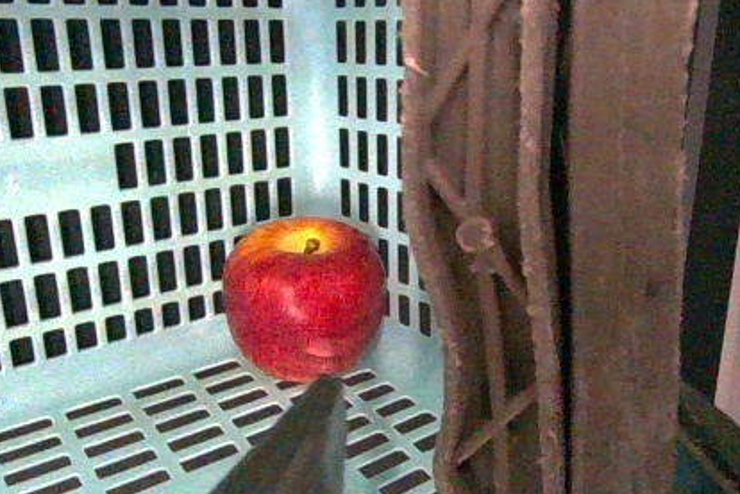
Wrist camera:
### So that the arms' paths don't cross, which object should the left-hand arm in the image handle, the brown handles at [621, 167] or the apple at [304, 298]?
The apple

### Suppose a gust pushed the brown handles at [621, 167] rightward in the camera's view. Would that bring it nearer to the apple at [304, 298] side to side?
No

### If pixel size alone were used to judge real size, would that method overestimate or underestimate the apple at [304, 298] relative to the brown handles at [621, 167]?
Underestimate

